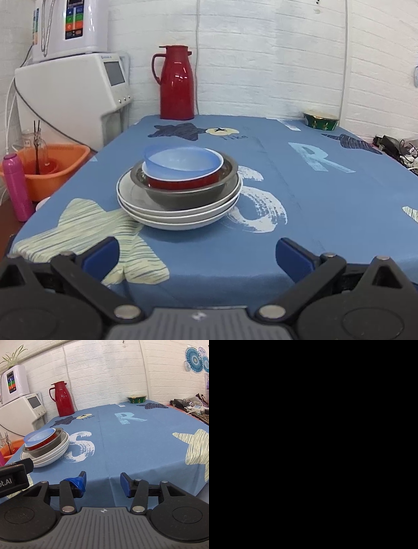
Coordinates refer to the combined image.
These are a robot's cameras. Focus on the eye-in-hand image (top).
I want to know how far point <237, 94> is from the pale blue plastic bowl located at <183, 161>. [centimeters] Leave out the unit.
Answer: 76.4
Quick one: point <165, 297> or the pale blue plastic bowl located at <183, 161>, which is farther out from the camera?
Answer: pale blue plastic bowl located at <183, 161>
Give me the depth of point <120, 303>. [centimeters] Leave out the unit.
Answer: 6.0
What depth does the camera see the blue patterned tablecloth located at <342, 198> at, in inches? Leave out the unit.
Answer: 16.2
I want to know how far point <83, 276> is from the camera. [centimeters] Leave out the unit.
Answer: 7.2
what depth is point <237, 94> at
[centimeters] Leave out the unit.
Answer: 103.0
